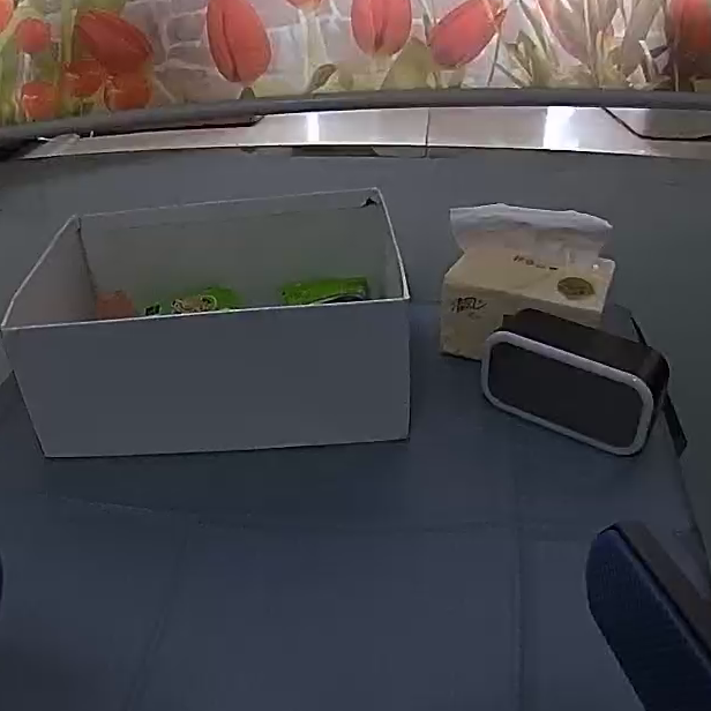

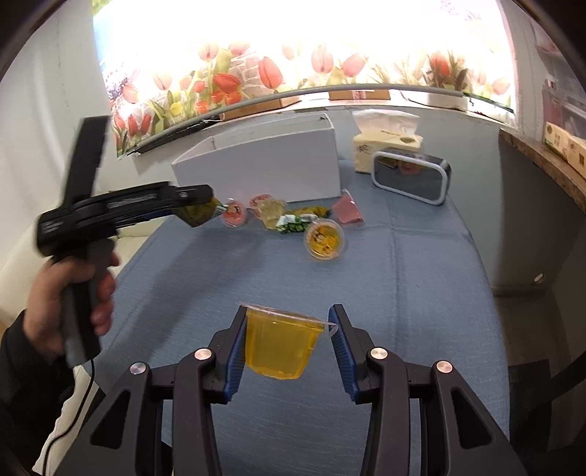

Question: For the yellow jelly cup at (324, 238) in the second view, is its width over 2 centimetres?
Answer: Yes

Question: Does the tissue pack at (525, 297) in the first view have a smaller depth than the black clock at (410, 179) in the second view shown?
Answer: No

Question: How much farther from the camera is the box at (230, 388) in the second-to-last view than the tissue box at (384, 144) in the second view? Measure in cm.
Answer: 13.8

